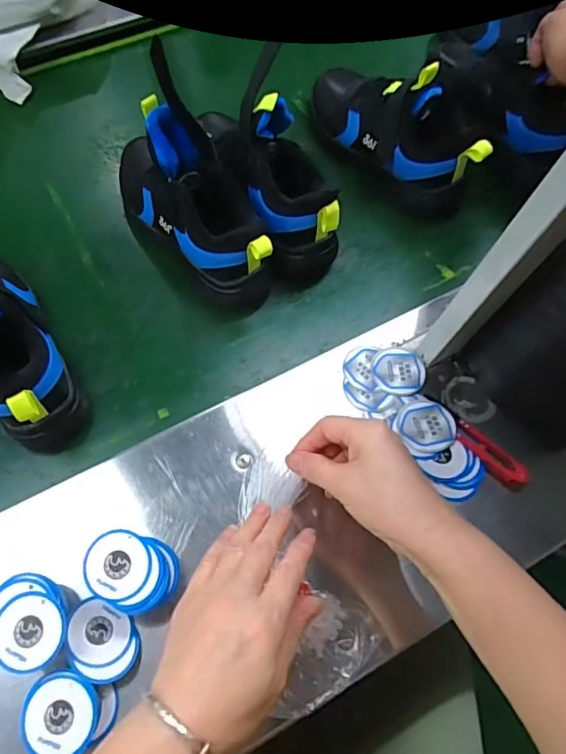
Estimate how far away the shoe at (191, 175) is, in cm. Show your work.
Edges: (150, 46), (265, 300)
Real size across the view ≈ 28.1 cm
Size in pixels = √((265 - 150)² + (300 - 46)²) = 279 px
Focal length ≈ 500 px
Depth = focal length · real size / size in pixels = 500 · 28.1 / 279 = 50.4 cm
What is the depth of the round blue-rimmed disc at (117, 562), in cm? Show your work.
Edges: (117, 529), (117, 603)
Real size across the view ≈ 5.4 cm
Size in pixels = 603 - 529 = 74 px
Depth = focal length · real size / size in pixels = 500 · 5.4 / 74 = 36.5 cm
